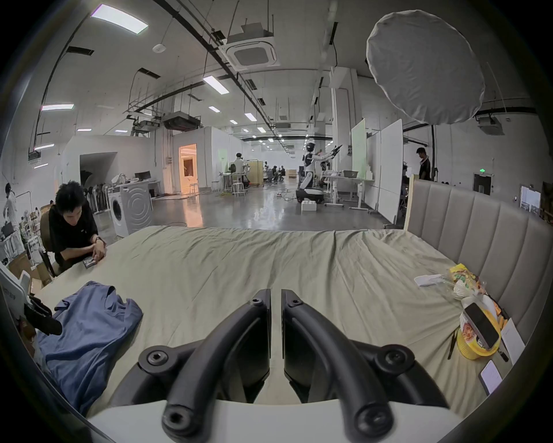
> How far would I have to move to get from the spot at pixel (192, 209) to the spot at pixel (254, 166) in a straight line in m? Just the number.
3.76
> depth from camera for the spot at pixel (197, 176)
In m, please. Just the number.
6.51
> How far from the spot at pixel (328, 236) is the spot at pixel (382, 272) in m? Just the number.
0.39
